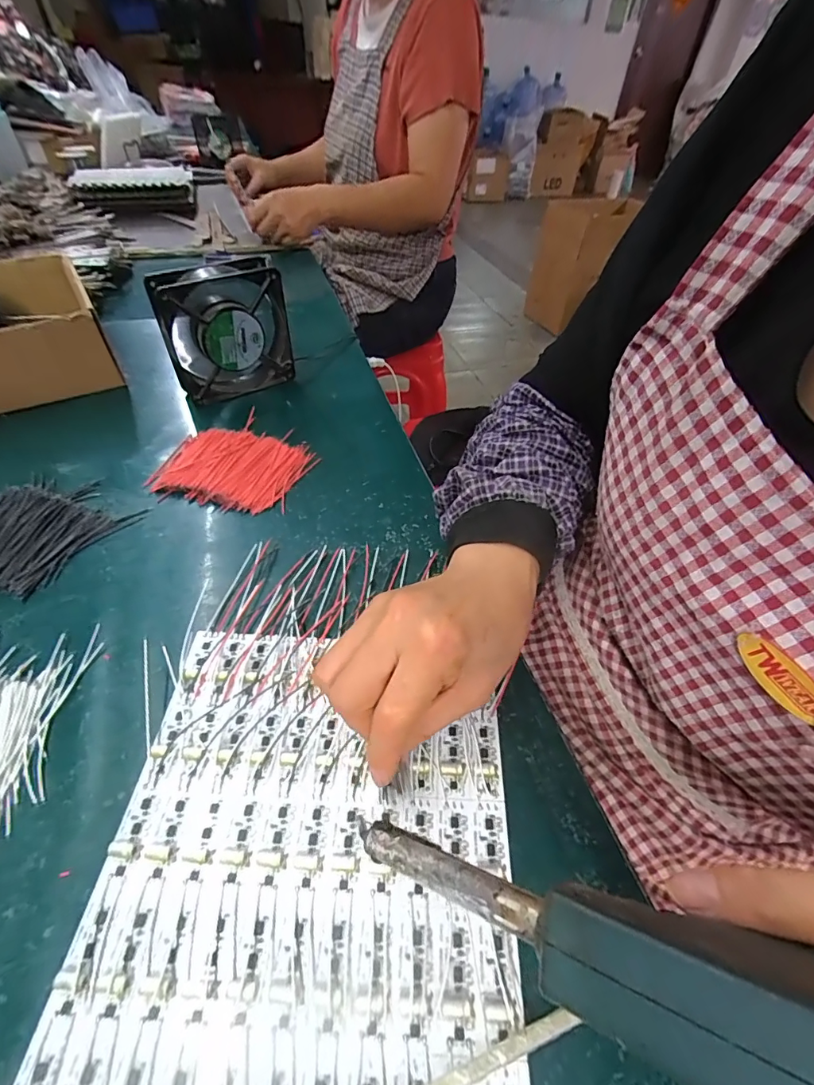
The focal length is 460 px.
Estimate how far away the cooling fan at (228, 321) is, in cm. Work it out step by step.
Endpoints: (212, 262), (238, 397)
Actual size ≈ 14.7 cm
Size in the image = sqrt((238 - 212)^2 + (397 - 262)^2) = 137 px
Distance from the camera = focal length * actual size / size in the image = 460 * 14.7 / 137 = 49.4 cm
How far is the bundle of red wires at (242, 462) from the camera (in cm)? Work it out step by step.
Endpoints: (147, 486), (317, 460)
Actual size ≈ 16.3 cm
Size in the image = sqrt((317 - 147)^2 + (486 - 460)^2) = 172 px
Distance from the camera = focal length * actual size / size in the image = 460 * 16.3 / 172 = 43.6 cm
